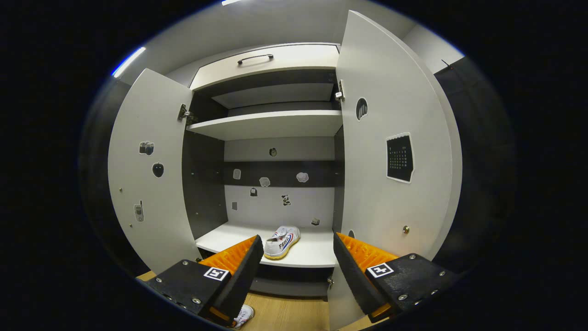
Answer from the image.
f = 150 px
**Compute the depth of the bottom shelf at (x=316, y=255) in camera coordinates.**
0.386 metres

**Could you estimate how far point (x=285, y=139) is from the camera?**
0.621 metres

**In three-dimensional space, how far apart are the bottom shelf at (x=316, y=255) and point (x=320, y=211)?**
0.248 metres

